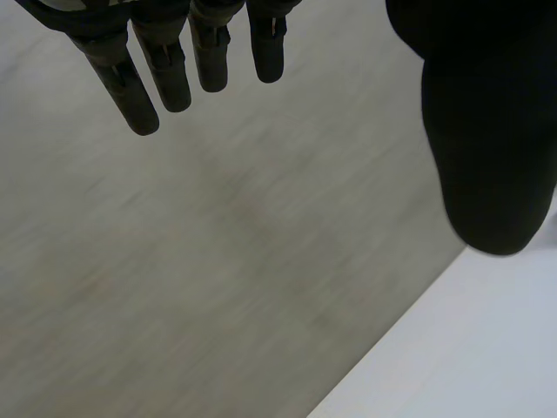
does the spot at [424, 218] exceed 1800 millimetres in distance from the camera no
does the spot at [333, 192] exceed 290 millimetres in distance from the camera yes
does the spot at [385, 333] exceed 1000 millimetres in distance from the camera no
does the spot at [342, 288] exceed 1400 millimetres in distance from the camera no
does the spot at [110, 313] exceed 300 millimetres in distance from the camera yes
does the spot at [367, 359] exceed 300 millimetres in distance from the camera yes
